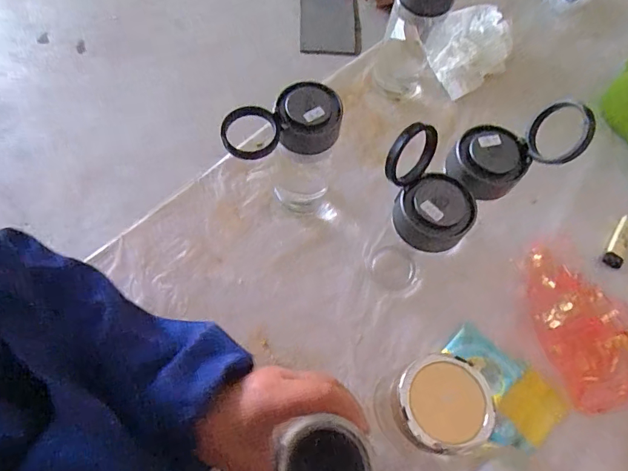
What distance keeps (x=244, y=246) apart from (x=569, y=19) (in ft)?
2.116

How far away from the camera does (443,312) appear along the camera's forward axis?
519mm

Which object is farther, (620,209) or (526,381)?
(620,209)

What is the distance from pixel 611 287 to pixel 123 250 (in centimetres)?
60.9

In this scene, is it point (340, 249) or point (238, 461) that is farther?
point (340, 249)

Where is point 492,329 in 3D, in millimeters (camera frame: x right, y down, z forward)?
(207, 110, 511)

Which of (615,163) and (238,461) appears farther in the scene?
(615,163)

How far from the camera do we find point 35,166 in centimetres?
156.6

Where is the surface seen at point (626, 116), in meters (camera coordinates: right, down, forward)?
(0.430, -0.164, 0.616)

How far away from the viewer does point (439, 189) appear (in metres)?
0.385

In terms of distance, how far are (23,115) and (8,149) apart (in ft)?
0.487

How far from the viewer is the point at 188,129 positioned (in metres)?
1.858

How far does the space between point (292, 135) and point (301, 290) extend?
7.90 inches

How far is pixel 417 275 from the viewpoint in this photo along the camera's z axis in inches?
20.81

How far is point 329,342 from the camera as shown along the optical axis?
20.11 inches

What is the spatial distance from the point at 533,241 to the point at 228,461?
1.491ft

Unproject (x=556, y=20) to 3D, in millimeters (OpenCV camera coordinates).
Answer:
(391, -348, 717)

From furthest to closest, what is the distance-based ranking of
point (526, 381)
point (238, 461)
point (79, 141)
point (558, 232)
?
point (79, 141)
point (558, 232)
point (526, 381)
point (238, 461)

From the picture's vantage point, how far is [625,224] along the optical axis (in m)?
0.573

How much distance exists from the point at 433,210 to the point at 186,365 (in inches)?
9.75

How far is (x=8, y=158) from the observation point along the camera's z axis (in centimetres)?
154.3

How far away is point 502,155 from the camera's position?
40.8 cm

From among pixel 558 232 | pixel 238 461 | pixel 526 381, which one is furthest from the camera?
pixel 558 232
